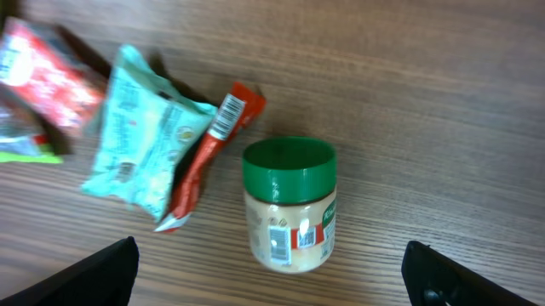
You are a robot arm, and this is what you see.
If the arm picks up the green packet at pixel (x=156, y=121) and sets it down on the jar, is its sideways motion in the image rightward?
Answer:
yes
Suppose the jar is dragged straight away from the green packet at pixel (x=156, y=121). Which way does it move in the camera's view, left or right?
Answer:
right
